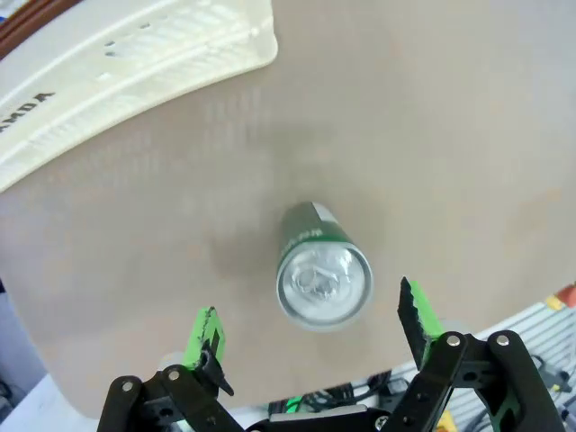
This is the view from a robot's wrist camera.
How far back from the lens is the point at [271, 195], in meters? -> 0.294 m
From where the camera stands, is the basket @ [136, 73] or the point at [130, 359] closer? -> the basket @ [136, 73]
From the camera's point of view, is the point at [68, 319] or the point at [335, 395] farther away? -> the point at [335, 395]
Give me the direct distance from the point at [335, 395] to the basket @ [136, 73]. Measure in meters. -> 0.514 m
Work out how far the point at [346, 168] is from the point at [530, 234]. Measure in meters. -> 0.237 m
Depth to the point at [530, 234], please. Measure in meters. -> 0.305 m
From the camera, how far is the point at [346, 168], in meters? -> 0.290 m
